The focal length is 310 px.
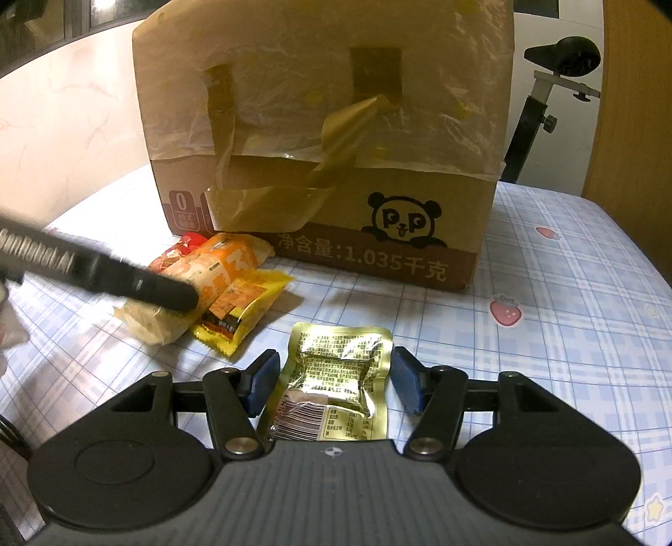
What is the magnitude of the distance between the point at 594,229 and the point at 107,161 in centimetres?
133.4

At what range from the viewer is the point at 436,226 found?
0.614ft

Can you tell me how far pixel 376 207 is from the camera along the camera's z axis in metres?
0.195

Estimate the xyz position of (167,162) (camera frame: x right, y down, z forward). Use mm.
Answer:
(-147, -103, 236)

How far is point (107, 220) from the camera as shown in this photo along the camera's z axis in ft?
1.192

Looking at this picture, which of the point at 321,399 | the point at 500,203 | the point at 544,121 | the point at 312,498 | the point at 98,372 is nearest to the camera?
the point at 312,498

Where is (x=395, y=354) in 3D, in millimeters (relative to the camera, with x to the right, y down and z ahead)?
(25, 31, 125)

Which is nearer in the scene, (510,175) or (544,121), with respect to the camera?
(544,121)

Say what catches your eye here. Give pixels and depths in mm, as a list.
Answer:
- checked tablecloth (567,319): 180 mm
- cardboard box (328,139): 148 mm
- gold packet (336,378): 136 mm

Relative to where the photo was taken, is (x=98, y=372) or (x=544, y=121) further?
(x=544, y=121)

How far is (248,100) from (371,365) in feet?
0.579

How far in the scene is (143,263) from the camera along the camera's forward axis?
26.3cm

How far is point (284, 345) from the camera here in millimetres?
181

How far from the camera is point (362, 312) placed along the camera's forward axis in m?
0.202

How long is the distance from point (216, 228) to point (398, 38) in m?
0.167

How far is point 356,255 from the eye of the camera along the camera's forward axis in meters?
0.223

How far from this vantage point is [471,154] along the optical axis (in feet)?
0.499

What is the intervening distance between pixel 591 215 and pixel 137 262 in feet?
1.840
